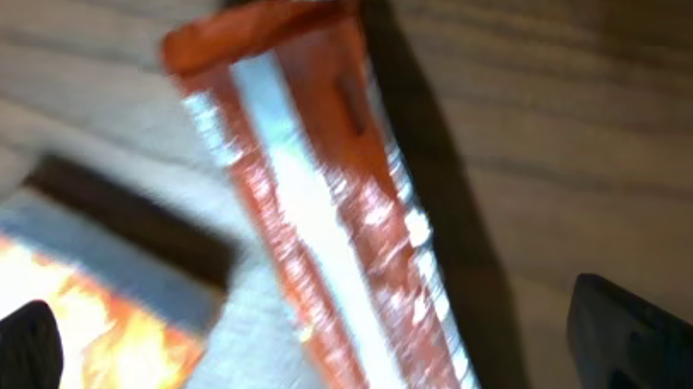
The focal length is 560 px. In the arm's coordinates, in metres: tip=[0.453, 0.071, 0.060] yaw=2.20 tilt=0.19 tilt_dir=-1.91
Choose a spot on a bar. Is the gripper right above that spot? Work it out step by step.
Bar: pixel (323, 198)
Where the gripper would land: (316, 230)
Gap right in the picture ≈ 0.001 m
Gap up in the picture ≈ 0.009 m
Picture right, in the arm's axes = (cos(yaw), sin(yaw)) = (cos(2.20), sin(2.20)) = (-0.589, 0.808)
Picture up, in the arm's axes = (-sin(yaw), cos(yaw)) = (-0.808, -0.589)
Move = gap right × picture right + gap up × picture up = 0.001 × (-0.589, 0.808) + 0.009 × (-0.808, -0.589) = (-0.008, -0.004) m
Goal = tip + move = (0.453, 0.071) + (-0.008, -0.004) = (0.445, 0.067) m
Length of the move = √((-0.008)² + (-0.004)²) = 0.009 m
Lined up (within 0.02 m)? 0.009 < 0.02, so yes
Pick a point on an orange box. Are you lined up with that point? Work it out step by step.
Orange box: pixel (72, 289)
Where the gripper would land: (316, 230)
Gap right in the picture ≈ -0.067 m
Gap up in the picture ≈ -0.023 m
Picture right, in the arm's axes = (cos(yaw), sin(yaw)) = (cos(2.20), sin(2.20)) = (-0.589, 0.808)
Picture up, in the arm's axes = (-sin(yaw), cos(yaw)) = (-0.808, -0.589)
Move = gap right × picture right + gap up × picture up = -0.067 × (-0.589, 0.808) + (-0.023) × (-0.808, -0.589) = (0.058, -0.041) m
Goal = tip + move = (0.453, 0.071) + (0.058, -0.041) = (0.511, 0.030) m
Length of the move = √(0.058² + (-0.041)²) = 0.071 m
Lined up (within 0.02 m)? 0.071 ≥ 0.02, so no
